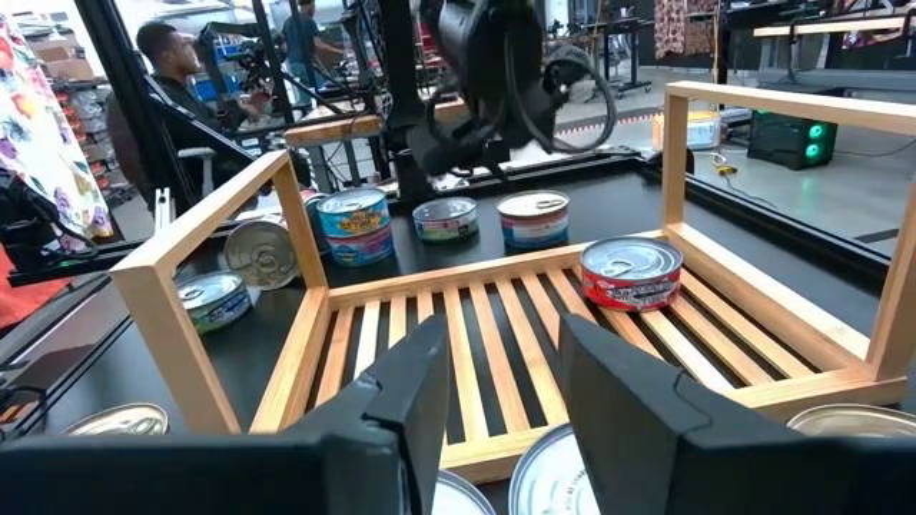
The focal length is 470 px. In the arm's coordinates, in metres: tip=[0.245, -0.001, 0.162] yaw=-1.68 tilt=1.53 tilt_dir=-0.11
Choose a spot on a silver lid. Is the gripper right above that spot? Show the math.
Silver lid: at (619, 258)
Spot straight below the gripper: below the picture
Offset right in the picture ≈ 0.121 m
Offset up in the picture ≈ 0.294 m
Picture right, in the arm's axes = (cos(yaw), sin(yaw)) = (cos(-1.68), sin(-1.68)) = (-0.109, -0.994)
Picture up, in the arm's axes = (-sin(yaw), cos(yaw)) = (0.994, -0.109)
Move = offset right × picture right + offset up × picture up = 0.121 × (-0.109, -0.994) + 0.294 × (0.994, -0.109) = (0.279, -0.152) m
Target = tip + move = (0.245, -0.001) + (0.279, -0.152) = (0.524, -0.153) m
Distance to move = √(0.279² + (-0.152)²) = 0.318 m
Lined up (within 0.02 m)? 0.318 ≥ 0.02, so no
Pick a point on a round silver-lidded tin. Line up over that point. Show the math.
Round silver-lidded tin: at (138, 419)
Spot straight below the gripper: below the picture
Offset right in the picture ≈ -0.242 m
Offset up in the picture ≈ 0.144 m
Picture right, in the arm's axes = (cos(yaw), sin(yaw)) = (cos(-1.68), sin(-1.68)) = (-0.109, -0.994)
Picture up, in the arm's axes = (-sin(yaw), cos(yaw)) = (0.994, -0.109)
Move = offset right × picture right + offset up × picture up = -0.242 × (-0.109, -0.994) + 0.144 × (0.994, -0.109) = (0.170, 0.225) m
Target = tip + move = (0.245, -0.001) + (0.170, 0.225) = (0.415, 0.224) m
Distance to move = √(0.170² + 0.225²) = 0.282 m
Lined up before the move (within 0.02 m)? 0.282 ≥ 0.02, so no
